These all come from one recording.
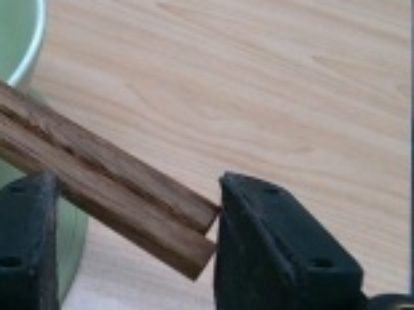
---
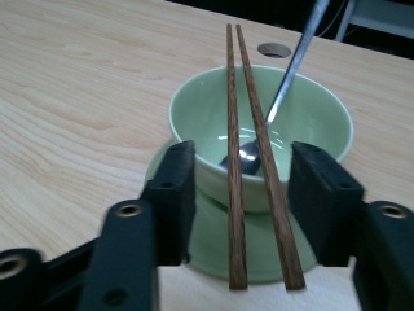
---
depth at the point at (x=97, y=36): 424 mm
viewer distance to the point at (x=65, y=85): 331 mm
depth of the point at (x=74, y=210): 212 mm
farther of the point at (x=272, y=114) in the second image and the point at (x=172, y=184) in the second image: the point at (x=272, y=114) in the second image
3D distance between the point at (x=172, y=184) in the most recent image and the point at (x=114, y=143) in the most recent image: 201 mm
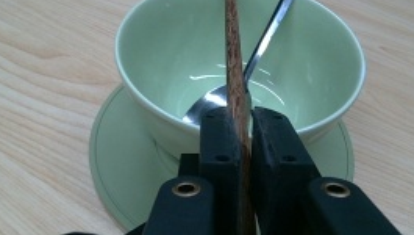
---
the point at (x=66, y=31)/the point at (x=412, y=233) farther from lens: the point at (x=66, y=31)
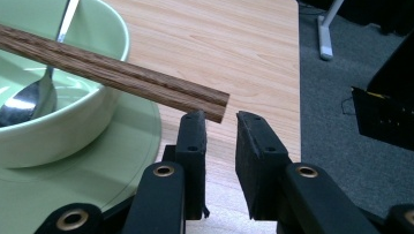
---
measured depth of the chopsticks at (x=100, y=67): 113 mm
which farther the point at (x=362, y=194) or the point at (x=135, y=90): the point at (x=362, y=194)
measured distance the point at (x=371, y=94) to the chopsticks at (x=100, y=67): 1495 mm
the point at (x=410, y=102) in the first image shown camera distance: 281 mm
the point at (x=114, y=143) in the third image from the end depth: 263 mm
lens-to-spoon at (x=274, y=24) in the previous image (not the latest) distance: 199 mm
